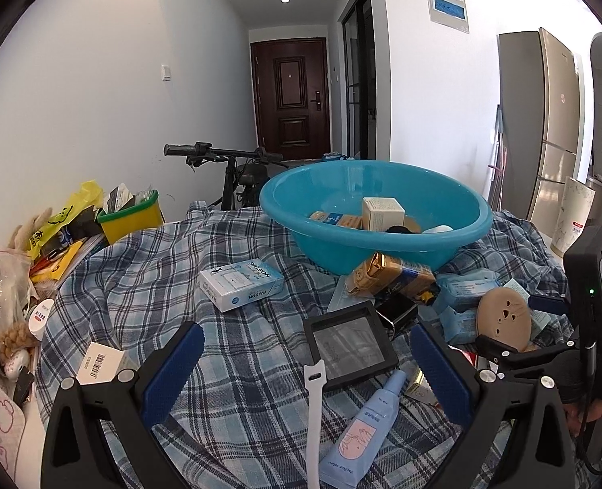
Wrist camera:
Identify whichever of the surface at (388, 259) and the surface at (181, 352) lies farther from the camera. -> The surface at (388, 259).
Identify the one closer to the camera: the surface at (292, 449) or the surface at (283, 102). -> The surface at (292, 449).
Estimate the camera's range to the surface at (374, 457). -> 4.9 inches.
